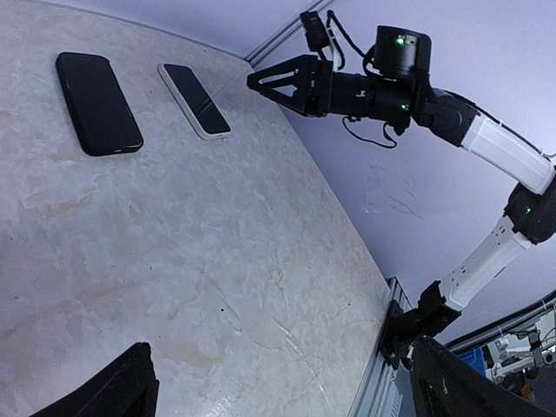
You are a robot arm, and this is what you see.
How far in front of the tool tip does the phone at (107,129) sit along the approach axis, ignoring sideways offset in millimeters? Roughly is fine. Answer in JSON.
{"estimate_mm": 222}
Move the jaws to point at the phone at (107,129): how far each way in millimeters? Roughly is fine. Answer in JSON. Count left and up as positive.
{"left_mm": 177, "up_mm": 39}
